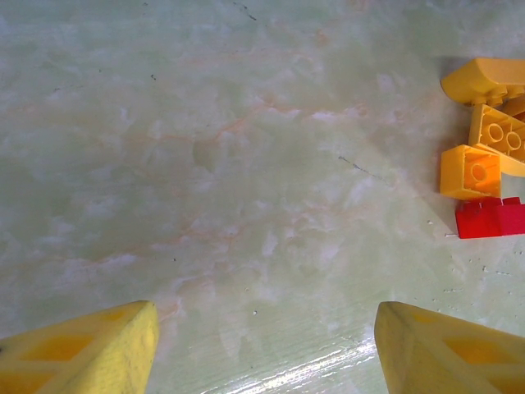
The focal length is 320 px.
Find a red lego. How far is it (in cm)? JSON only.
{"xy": [488, 217], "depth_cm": 20.5}
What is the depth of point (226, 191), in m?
0.19
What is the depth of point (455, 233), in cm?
22.6
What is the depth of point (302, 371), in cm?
18.4
